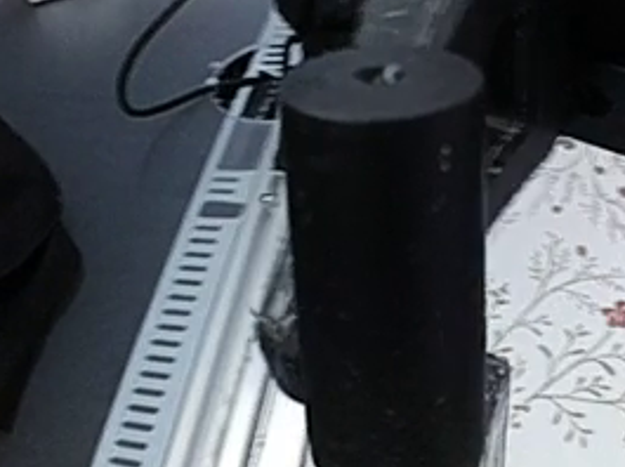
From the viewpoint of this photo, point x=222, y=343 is 45.4 cm away.
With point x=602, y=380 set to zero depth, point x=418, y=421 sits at -34.5 cm.
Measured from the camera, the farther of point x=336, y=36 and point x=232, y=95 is point x=232, y=95.
